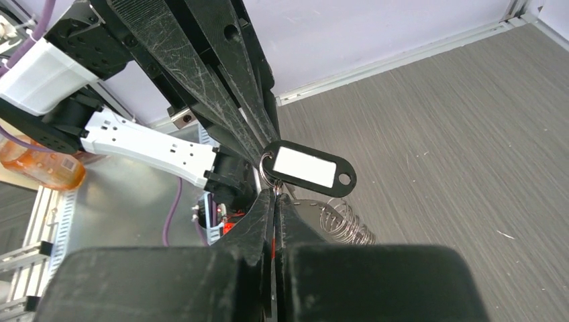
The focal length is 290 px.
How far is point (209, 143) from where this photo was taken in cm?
70.9

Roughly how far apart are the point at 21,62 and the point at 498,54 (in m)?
0.853

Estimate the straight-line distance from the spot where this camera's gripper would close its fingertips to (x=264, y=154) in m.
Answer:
0.024

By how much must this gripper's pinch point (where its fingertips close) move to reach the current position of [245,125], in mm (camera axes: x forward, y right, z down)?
(3, -15, -38)

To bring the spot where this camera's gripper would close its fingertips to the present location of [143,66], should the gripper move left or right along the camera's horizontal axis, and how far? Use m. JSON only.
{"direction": "left", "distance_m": 0.076}

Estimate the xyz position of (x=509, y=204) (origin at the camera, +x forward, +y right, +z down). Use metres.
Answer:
(0.482, 0.384, 0.068)

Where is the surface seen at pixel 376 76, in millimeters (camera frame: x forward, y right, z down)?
(696, 229, -211)

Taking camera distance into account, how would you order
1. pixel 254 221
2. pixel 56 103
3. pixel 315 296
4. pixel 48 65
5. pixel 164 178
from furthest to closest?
pixel 164 178, pixel 56 103, pixel 48 65, pixel 254 221, pixel 315 296

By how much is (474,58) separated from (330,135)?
38.1 cm

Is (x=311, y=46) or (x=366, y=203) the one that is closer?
(x=366, y=203)

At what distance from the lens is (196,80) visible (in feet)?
0.485

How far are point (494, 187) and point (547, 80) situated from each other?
0.928 ft

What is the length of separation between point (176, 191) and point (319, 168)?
0.578 metres

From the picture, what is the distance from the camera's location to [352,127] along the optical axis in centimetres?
63.8

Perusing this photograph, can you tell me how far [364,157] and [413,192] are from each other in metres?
0.116

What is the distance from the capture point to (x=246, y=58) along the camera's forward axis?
5.89 inches

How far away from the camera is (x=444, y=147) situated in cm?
56.2

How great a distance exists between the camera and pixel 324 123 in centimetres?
66.0

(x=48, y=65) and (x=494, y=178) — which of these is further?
(x=494, y=178)

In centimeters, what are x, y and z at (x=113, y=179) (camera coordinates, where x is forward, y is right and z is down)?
(72.4, -42.0, 3.7)

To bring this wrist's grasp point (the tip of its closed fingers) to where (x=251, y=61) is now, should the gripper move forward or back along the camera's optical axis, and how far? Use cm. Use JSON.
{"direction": "forward", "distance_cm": 3.1}

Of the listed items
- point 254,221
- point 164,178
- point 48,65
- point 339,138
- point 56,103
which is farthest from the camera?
point 164,178

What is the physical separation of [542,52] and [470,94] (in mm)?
190

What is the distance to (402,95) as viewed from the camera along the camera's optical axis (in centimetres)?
64.9

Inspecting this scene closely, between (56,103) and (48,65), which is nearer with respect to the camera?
(48,65)

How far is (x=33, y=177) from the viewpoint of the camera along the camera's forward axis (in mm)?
657

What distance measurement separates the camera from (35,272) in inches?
24.84
